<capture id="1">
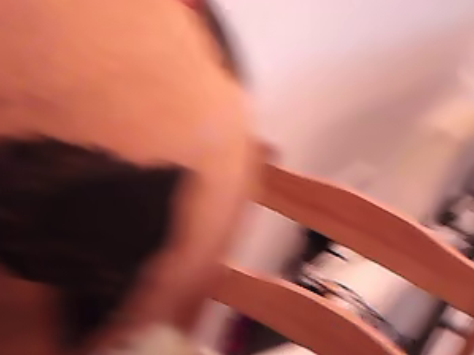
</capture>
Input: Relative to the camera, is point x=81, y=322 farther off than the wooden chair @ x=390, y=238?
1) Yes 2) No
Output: 2)
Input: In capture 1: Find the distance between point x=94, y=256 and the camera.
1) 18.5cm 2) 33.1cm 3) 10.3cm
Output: 2)
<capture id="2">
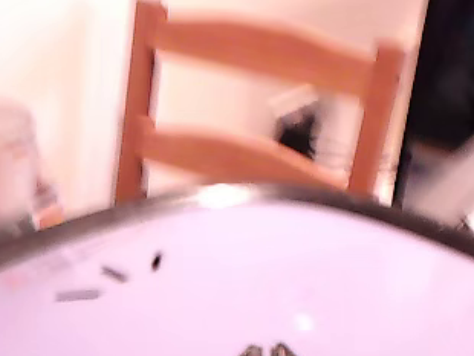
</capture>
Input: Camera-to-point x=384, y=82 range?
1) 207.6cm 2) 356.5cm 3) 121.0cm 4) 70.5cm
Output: 4)
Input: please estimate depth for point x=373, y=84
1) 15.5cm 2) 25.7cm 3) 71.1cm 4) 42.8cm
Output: 3)
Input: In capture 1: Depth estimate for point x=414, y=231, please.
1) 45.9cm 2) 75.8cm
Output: 2)
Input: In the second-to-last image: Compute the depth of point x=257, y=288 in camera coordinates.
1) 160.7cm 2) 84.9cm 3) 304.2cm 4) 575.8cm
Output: 2)
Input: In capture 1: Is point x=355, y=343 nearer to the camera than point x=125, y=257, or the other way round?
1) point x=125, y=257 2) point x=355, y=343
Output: 1)
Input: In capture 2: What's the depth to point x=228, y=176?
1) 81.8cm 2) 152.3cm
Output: 1)
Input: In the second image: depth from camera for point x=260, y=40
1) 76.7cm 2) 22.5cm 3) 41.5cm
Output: 1)
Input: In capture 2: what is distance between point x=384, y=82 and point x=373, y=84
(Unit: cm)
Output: 1.2cm
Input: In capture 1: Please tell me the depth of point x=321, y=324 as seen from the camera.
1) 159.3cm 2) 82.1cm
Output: 2)
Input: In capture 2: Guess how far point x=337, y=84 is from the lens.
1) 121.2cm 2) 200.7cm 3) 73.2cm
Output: 3)
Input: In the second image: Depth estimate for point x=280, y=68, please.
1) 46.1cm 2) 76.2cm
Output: 2)
